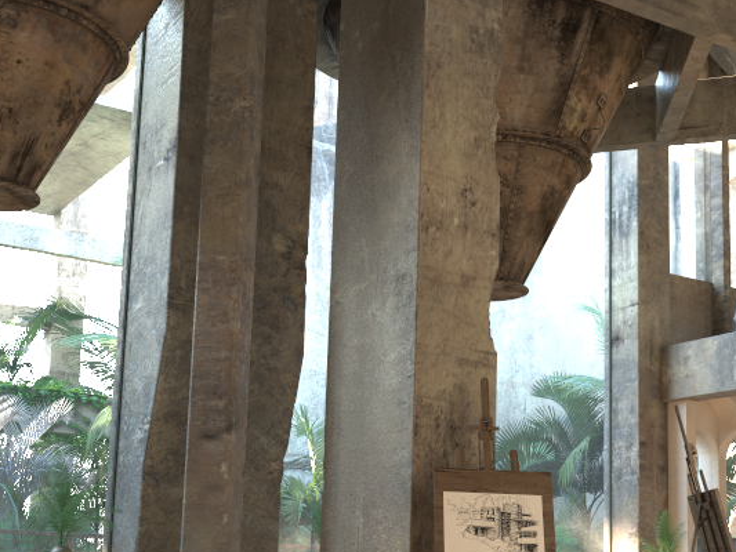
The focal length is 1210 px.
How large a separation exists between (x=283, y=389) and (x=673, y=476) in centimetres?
654

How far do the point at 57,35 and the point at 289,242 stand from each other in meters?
3.05

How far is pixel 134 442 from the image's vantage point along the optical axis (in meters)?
10.6

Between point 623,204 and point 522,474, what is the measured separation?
9.78m

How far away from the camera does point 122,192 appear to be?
83.9ft

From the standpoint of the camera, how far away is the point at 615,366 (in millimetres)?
15818

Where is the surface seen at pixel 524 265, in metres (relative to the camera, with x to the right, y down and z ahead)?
(1.46, -0.09, 11.41)

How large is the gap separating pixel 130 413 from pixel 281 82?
11.0 ft

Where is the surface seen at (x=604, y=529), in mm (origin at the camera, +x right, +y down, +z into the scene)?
(9558, 10251, 48418)

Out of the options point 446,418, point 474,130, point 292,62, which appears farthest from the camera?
point 292,62

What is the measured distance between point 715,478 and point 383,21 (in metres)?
9.87

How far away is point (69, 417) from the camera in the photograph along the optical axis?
151 feet

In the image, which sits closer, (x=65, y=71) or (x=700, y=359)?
(x=65, y=71)

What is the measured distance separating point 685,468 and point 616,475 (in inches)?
34.3

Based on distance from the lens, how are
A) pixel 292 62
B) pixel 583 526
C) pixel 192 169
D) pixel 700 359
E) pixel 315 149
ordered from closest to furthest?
pixel 192 169
pixel 292 62
pixel 700 359
pixel 315 149
pixel 583 526

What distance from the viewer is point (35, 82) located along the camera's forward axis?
8.94 m

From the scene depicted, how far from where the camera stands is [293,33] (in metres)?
11.6

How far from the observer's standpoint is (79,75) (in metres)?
9.21

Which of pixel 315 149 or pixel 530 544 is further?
pixel 315 149

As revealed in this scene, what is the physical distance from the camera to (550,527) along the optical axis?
22.4 ft

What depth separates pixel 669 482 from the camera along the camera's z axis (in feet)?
50.3

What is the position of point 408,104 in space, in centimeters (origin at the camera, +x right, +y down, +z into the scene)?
(26, -109, 790)

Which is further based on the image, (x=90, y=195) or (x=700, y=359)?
(x=90, y=195)
